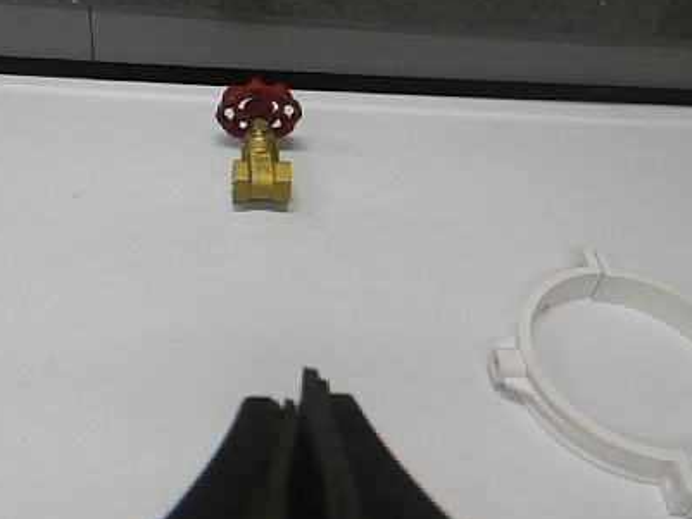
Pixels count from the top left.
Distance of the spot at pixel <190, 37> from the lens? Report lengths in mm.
The spot at pixel <190, 37> sits about 553 millimeters away.
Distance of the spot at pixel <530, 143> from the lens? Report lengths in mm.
The spot at pixel <530, 143> sits about 578 millimeters away.
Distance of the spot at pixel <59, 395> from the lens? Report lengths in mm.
The spot at pixel <59, 395> sits about 386 millimeters away.
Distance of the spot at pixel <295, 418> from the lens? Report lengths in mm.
The spot at pixel <295, 418> sits about 123 millimeters away.
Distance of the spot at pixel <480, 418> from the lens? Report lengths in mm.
The spot at pixel <480, 418> sits about 415 millimeters away.
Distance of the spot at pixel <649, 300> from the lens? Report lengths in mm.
The spot at pixel <649, 300> sits about 481 millimeters away.
